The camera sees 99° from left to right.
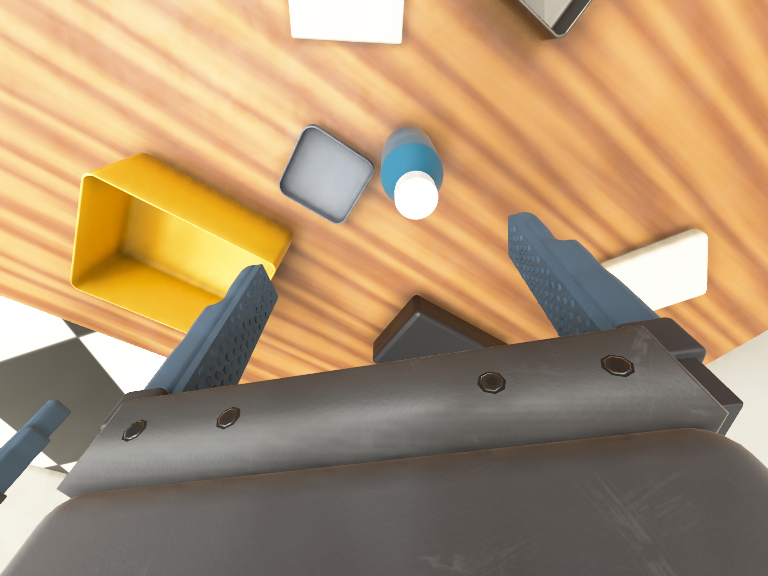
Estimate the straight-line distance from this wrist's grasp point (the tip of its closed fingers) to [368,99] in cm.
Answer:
32.2

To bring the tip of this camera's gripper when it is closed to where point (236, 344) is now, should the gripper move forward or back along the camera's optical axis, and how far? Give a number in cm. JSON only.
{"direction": "back", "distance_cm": 3.0}

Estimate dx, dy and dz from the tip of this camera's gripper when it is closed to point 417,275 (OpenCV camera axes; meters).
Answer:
(0.054, -0.007, 0.383)

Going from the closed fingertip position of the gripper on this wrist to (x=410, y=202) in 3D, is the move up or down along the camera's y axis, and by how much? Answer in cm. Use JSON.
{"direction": "up", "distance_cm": 6.2}

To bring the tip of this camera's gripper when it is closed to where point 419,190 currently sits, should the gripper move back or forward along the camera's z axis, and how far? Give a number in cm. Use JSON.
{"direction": "forward", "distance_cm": 13.1}

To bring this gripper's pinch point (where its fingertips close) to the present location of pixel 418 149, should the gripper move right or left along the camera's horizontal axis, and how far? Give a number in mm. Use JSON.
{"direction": "right", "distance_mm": 33}

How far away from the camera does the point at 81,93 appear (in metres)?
0.39

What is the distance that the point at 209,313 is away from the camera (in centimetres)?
12.4

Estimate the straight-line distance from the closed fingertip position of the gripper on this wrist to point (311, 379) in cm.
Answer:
9.1

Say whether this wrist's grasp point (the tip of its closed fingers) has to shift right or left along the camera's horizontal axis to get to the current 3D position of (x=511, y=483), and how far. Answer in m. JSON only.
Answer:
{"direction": "right", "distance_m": 0.017}

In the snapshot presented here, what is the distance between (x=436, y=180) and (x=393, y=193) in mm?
43

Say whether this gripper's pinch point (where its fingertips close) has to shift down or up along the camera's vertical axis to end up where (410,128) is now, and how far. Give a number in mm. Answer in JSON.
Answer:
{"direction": "up", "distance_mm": 177}

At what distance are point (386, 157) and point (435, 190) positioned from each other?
82 mm

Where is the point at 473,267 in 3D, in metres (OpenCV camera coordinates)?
(0.142, -0.033, 0.525)

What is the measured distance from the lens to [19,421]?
7.090 feet

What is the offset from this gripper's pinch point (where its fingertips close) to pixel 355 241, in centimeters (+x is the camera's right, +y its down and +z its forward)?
(-4.3, -5.7, 34.9)

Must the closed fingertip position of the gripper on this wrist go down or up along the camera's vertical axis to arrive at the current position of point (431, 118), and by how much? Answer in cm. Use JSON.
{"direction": "up", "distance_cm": 19.5}

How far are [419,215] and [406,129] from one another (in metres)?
0.15

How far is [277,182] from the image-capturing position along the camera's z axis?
452 mm

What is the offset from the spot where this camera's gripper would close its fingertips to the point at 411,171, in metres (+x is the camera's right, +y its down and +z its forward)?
(0.024, -0.090, 0.141)
